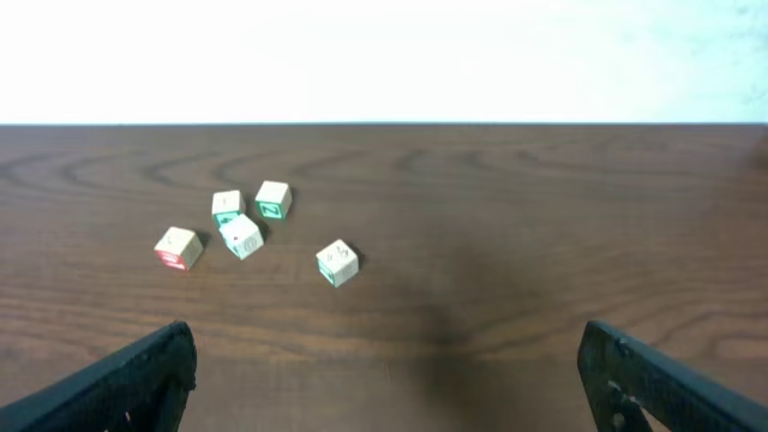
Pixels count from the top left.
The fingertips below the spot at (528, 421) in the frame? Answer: no
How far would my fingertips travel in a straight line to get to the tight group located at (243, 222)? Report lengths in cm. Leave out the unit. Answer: 35.3
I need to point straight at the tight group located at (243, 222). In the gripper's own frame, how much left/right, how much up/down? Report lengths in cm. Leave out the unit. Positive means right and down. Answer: [-14.9, 10.9]
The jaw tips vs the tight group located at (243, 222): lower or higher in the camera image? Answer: lower
